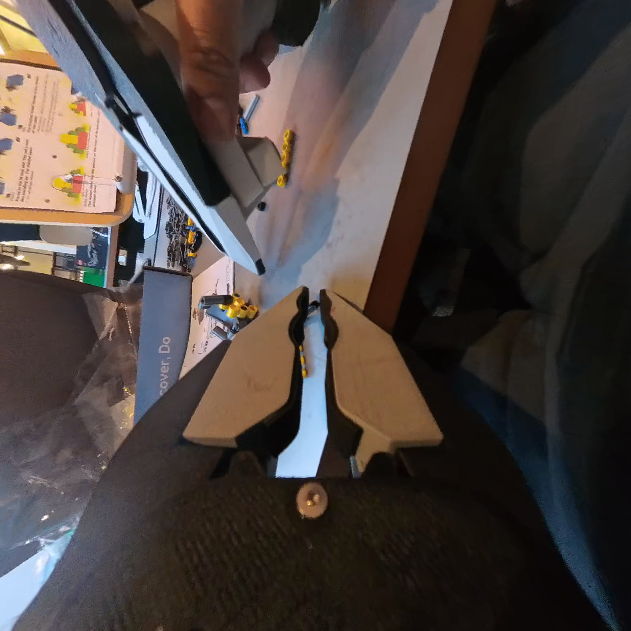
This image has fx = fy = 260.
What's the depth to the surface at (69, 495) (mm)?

roughly 285 millimeters

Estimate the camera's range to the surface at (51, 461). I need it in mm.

roughly 292 millimeters

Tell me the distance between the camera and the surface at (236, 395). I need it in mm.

roughly 75 millimeters

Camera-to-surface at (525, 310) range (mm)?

roughly 193 millimeters

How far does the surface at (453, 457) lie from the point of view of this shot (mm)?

roughly 61 millimeters

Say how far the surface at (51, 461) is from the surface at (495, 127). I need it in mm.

roughly 522 millimeters

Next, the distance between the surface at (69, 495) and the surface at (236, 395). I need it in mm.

roughly 364 millimeters

